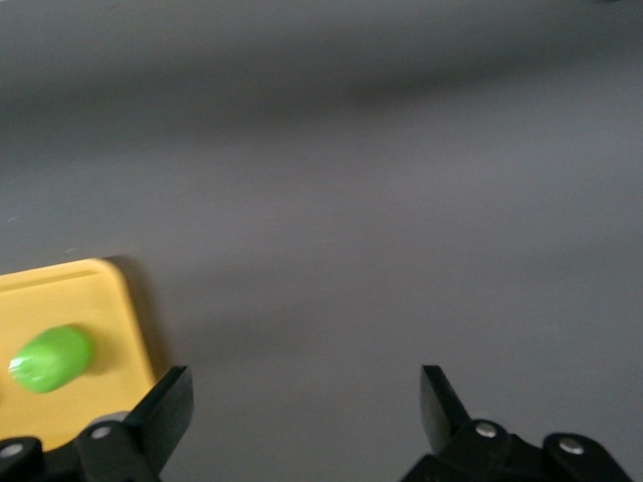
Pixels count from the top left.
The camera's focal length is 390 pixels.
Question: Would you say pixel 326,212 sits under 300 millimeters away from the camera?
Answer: no

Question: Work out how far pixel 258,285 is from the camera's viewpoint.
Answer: 501 millimeters

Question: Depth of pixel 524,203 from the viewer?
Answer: 474 millimeters

